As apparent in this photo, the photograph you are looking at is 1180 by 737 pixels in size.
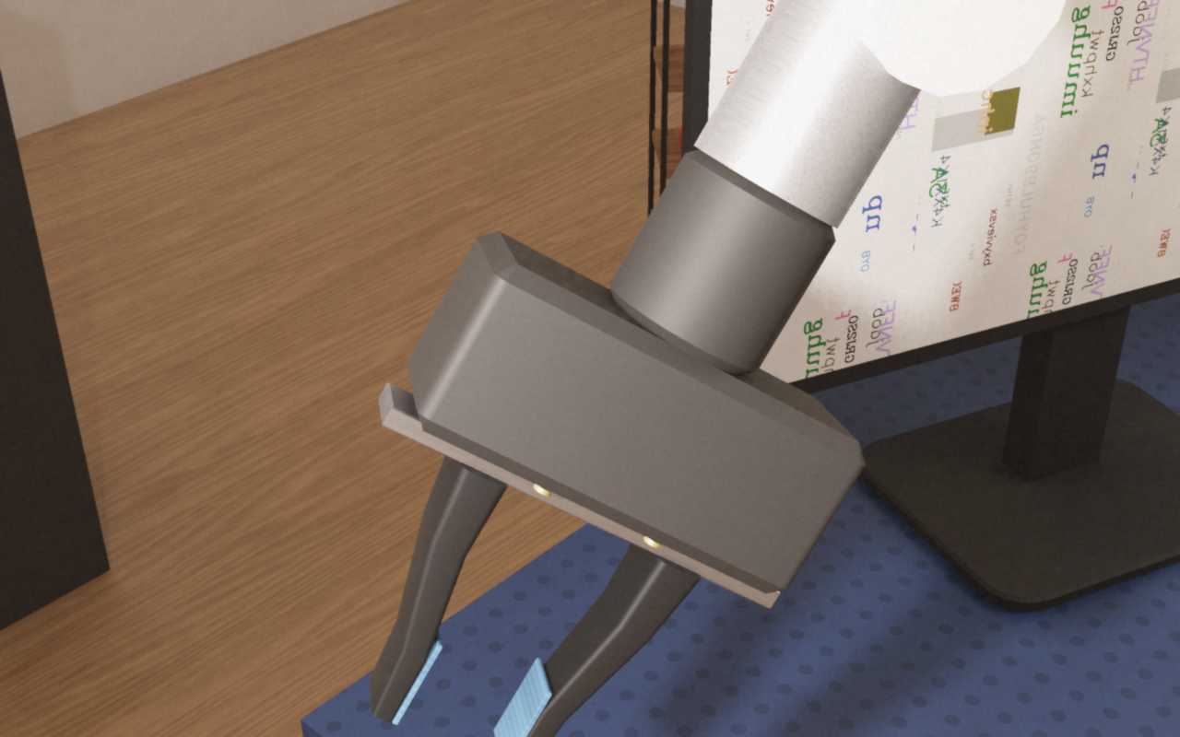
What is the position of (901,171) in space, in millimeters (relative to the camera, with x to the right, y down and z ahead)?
(153, -97, 766)

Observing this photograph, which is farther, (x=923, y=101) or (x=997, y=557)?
(x=997, y=557)

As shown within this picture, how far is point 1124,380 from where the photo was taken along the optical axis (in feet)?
3.42

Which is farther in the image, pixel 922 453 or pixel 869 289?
pixel 922 453

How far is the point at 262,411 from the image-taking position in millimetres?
2734

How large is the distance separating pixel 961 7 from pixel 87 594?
2.16m

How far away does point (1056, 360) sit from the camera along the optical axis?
901 millimetres

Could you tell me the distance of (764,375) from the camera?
17.13 inches

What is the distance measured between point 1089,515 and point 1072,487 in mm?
28

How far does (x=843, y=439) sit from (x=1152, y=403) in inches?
26.69

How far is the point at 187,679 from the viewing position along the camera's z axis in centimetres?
216.3

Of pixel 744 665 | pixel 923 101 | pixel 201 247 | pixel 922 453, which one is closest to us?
pixel 923 101

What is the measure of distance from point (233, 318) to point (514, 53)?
1500 mm

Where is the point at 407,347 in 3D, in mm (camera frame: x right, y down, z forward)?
(-341, -39, 2913)

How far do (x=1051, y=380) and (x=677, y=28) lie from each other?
3.60 m

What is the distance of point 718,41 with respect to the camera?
0.68m

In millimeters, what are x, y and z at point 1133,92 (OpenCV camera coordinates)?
(283, -144, 808)

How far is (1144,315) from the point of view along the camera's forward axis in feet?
3.72

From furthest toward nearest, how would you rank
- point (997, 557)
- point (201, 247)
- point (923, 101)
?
point (201, 247)
point (997, 557)
point (923, 101)

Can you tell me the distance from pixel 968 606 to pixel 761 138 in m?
0.54

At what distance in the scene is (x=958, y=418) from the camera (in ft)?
3.29

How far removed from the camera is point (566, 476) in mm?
397
